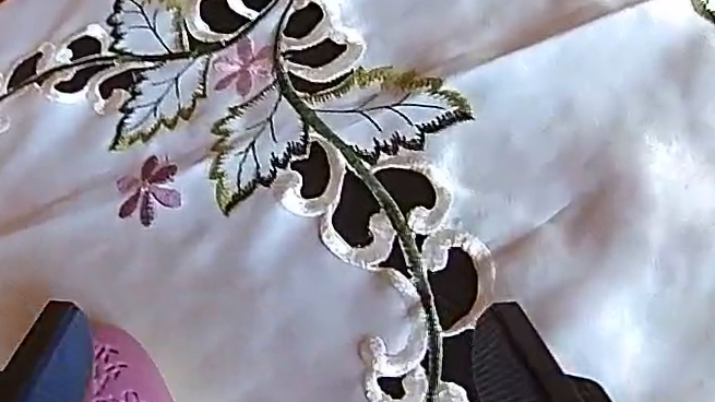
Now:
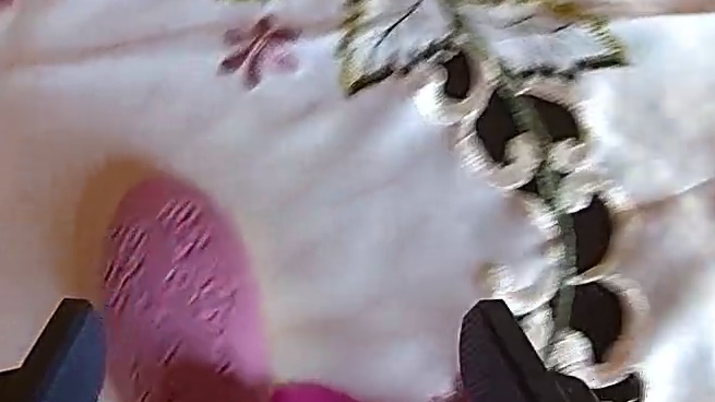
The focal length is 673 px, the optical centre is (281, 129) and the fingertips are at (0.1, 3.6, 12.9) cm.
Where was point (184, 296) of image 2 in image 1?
out of view
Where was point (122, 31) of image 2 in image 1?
[38, 196]
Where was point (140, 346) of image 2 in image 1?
out of view
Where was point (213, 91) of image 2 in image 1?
[117, 235]
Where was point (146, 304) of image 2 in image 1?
out of view
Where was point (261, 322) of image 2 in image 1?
out of view
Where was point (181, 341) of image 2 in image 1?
out of view
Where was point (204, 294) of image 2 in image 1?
out of view
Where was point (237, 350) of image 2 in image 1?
out of view
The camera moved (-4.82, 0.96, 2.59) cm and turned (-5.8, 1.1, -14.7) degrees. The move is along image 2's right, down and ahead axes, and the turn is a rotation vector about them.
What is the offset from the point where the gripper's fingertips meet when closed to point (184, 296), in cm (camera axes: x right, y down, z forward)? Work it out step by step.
Same point in image 1: out of view, so can't triangulate
Estimated depth ~ 15.8 cm
Right of the camera = (x - centre x) * depth / focal length = (184 - 281) * 15.8 / 673 = -2.3 cm
Down from the camera = (y - centre y) * depth / focal length = (296 - 129) * 15.8 / 673 = 3.9 cm
From the fingertips = (right, down, depth) - fingertips = (-2.3, 3.9, 15.8) - (0.1, 3.6, 12.9) = (-2.4, 0.3, 2.9) cm
Between the fingers? no
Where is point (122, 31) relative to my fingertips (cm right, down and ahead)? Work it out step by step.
Same point in image 1: (38, 196)
Lens distortion: too large to triangulate
Estimated depth ~ 23.8 cm
Right of the camera ~ -5.8 cm
Down from the camera ~ -3.6 cm
From the fingertips = (right, down, depth) - fingertips = (-5.8, -3.6, 23.8) - (0.1, 3.6, 12.9) = (-5.9, -7.2, 10.9) cm
Between the fingers? no
